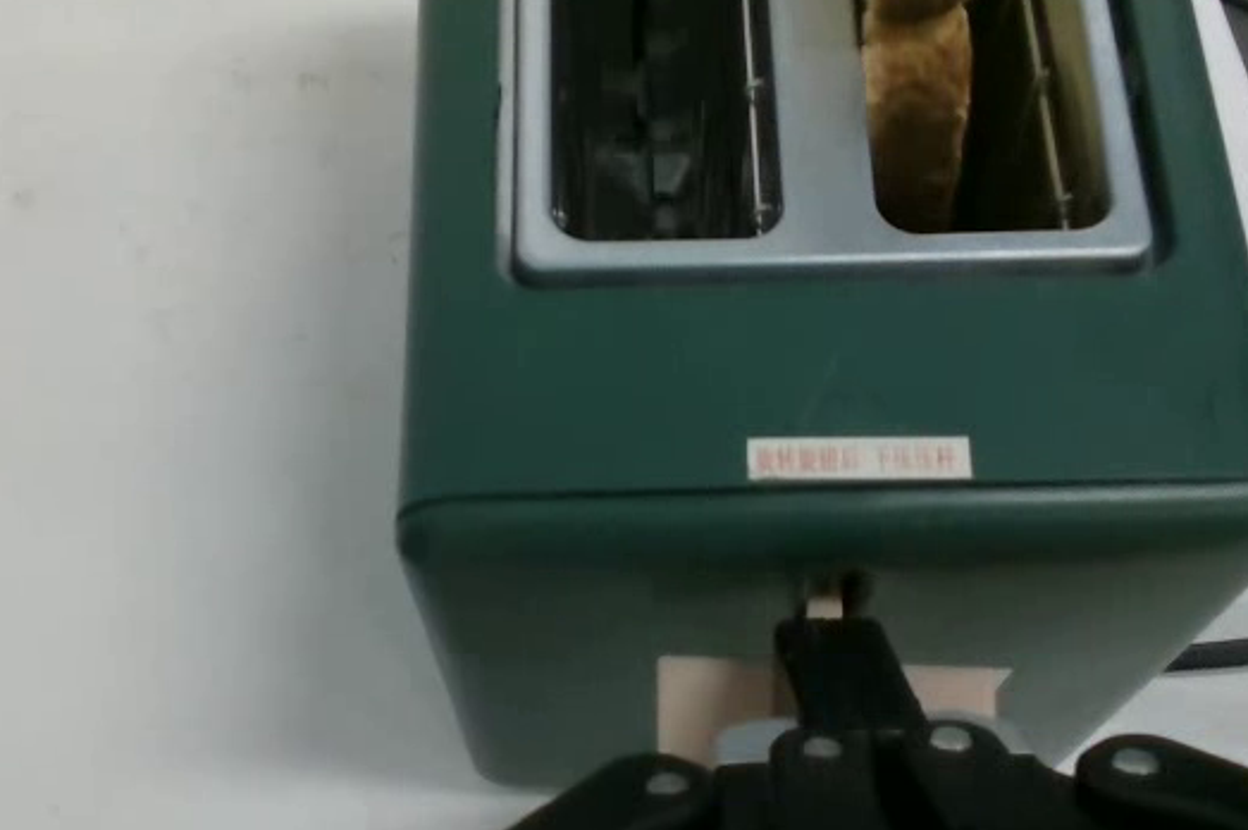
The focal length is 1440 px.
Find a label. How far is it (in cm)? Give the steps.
Position in the image: (857, 456)
Edges: (748, 459), (970, 459)
Span in pixels = 970 - 748 = 222 px
Real span: about 3.0 cm
Distance = focal length * real span / span in pixels = 1440 * 3.0 / 222 = 19.5 cm
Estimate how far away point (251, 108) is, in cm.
41.7
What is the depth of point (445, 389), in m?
0.201
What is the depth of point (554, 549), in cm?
19.6
